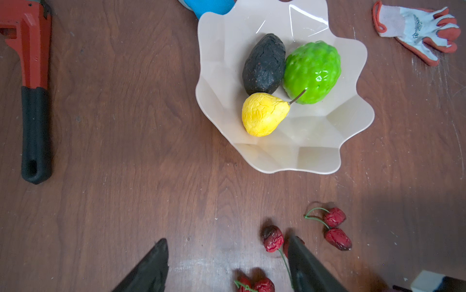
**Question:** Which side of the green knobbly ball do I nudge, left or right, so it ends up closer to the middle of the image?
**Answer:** Right

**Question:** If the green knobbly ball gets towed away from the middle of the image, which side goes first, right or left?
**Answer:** Right

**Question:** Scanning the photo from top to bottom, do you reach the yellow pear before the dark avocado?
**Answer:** No

